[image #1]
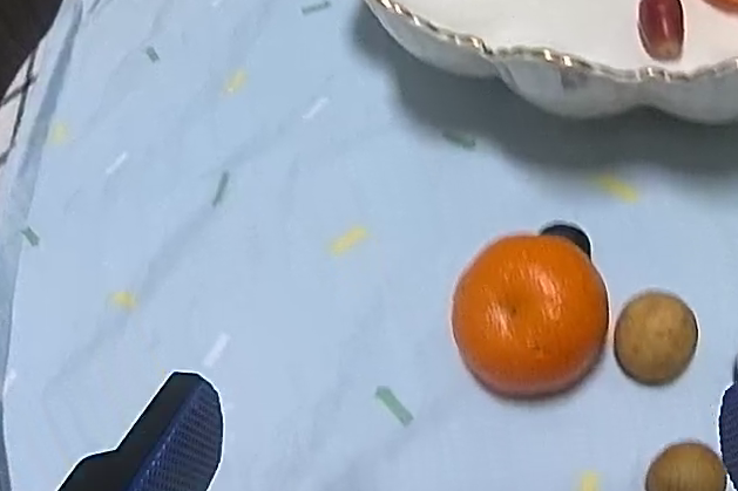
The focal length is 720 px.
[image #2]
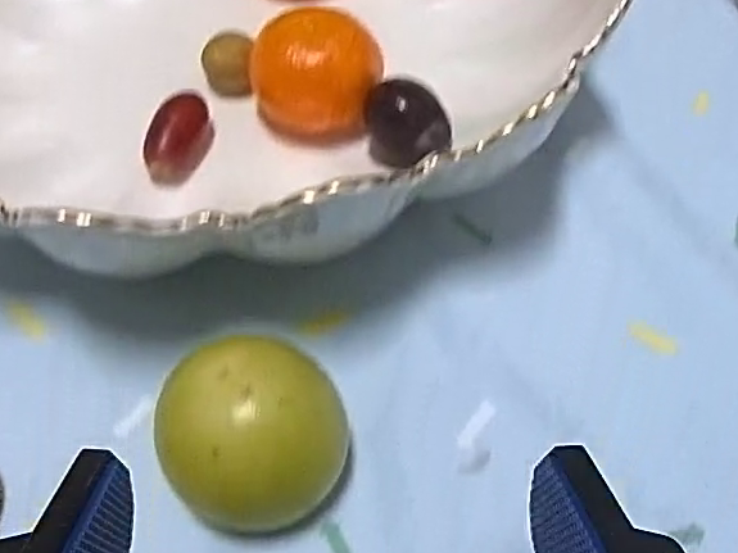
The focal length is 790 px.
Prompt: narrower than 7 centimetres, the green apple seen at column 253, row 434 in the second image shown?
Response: Yes

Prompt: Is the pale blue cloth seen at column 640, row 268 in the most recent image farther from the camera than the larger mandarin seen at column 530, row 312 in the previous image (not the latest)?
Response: Yes

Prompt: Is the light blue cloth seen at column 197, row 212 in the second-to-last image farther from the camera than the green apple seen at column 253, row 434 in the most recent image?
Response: Yes

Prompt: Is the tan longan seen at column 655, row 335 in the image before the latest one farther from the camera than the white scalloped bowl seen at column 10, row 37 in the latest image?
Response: No

